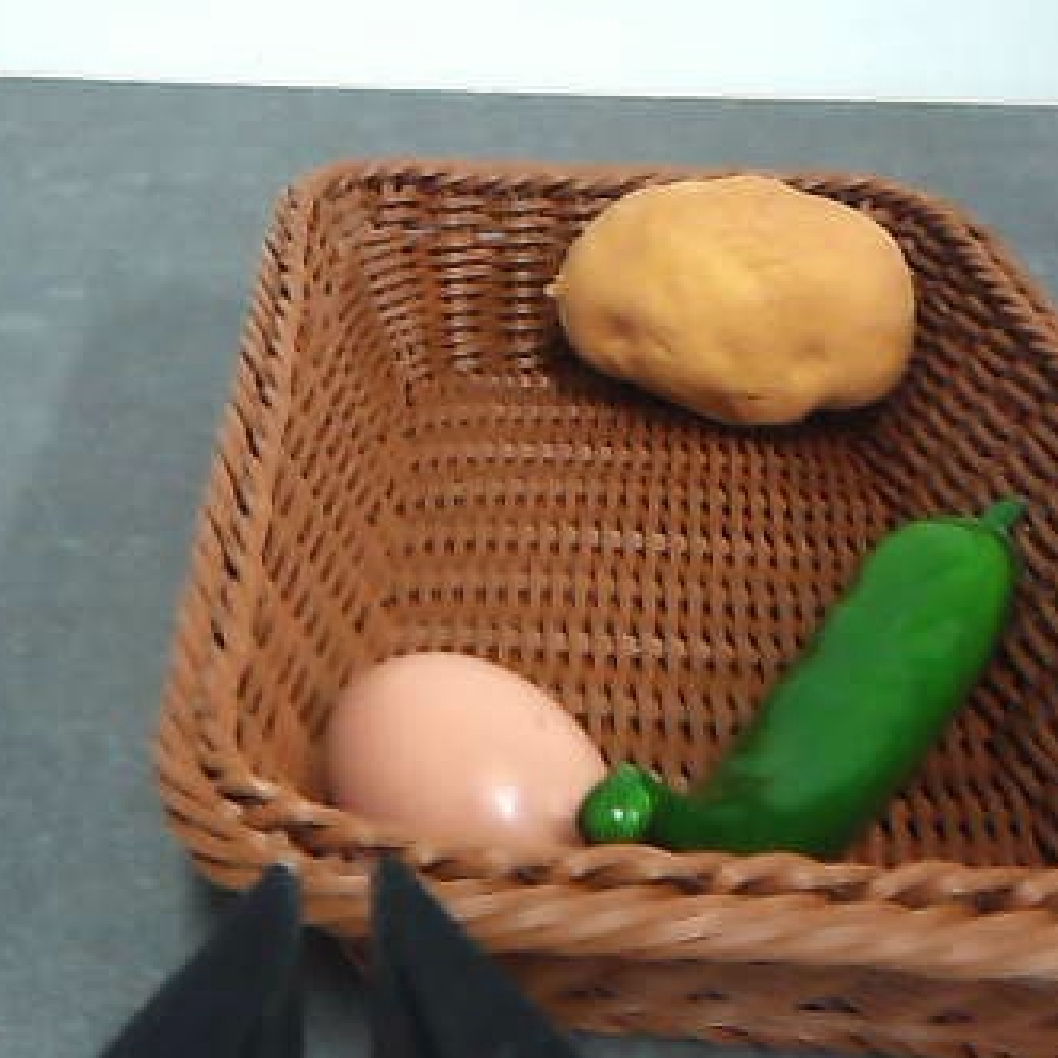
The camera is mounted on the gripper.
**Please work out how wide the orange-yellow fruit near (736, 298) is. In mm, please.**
66 mm

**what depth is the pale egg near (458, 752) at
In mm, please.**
About 244 mm from the camera.

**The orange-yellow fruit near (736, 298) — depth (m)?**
Roughly 0.371 m.

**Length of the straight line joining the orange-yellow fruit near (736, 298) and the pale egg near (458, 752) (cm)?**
18.1 cm

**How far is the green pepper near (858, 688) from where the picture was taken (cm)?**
The camera is 27.3 cm from the green pepper near (858, 688).

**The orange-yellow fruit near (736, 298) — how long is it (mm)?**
It comes to about 94 mm.

